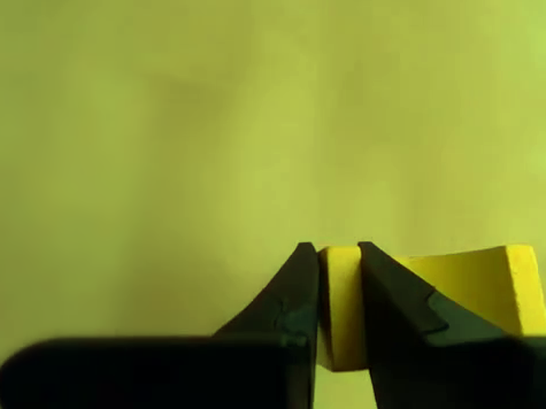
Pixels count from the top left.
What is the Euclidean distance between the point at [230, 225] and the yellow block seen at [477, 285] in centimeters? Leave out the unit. 11.9
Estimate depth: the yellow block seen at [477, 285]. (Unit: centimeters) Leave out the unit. 9.3
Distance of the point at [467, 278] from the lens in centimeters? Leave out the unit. 9.5
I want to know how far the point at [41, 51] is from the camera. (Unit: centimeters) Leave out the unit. 18.3
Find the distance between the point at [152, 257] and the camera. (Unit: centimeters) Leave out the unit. 17.5
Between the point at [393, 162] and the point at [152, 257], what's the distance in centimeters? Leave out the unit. 14.1
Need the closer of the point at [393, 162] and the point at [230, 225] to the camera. point at [230, 225]
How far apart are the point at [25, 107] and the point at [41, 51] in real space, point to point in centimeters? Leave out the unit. 3.0
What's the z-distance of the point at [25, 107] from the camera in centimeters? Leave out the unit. 17.7
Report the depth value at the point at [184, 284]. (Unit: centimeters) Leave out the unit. 17.6
